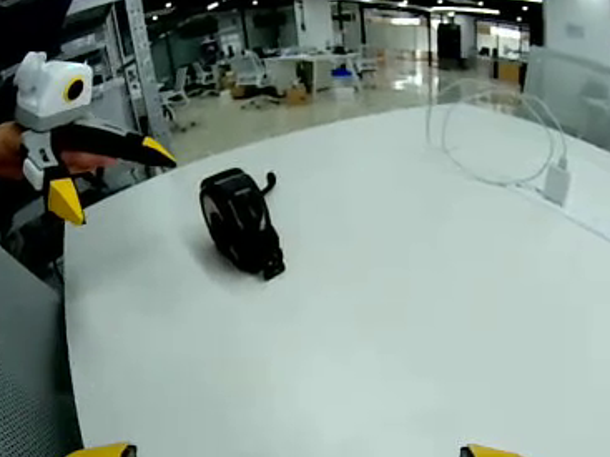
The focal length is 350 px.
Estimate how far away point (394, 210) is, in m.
0.40
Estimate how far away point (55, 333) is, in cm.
30.4
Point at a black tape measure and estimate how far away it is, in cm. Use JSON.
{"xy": [236, 216], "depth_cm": 30.3}
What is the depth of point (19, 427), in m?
0.18
